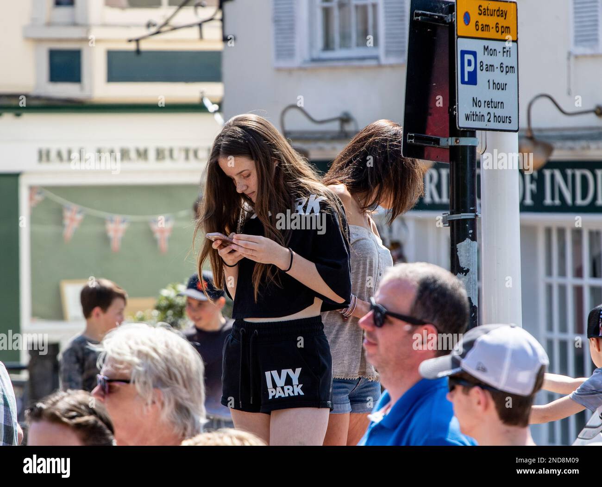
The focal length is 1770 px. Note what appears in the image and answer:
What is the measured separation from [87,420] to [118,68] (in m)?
21.5

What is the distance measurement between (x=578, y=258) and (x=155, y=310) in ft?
17.1

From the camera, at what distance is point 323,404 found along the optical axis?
6.54 metres

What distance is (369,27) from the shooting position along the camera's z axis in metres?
20.9

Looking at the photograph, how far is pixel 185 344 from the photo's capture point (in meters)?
5.52

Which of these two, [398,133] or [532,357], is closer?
[532,357]

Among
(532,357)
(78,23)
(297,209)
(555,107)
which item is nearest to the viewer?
(532,357)

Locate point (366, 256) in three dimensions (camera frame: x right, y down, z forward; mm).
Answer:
(282, 57, 7543)

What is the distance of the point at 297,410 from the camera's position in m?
6.43

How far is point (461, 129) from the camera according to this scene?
679cm

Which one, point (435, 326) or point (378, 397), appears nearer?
point (435, 326)

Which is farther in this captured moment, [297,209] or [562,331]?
[562,331]

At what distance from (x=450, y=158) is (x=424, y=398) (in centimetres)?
191

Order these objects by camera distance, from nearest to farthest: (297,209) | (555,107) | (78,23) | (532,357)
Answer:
(532,357) < (297,209) < (555,107) < (78,23)

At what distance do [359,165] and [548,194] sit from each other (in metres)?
11.1

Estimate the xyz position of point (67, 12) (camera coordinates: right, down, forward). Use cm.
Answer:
(-354, -350, 2680)

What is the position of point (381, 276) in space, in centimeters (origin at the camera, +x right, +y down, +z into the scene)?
(35, 14, 761)

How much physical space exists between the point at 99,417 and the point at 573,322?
44.0 ft

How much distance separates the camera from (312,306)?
6.75m

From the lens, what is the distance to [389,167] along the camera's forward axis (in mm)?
7637

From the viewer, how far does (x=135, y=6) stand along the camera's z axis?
89.9ft

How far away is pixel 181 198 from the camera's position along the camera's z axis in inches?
1096

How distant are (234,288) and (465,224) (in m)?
0.94
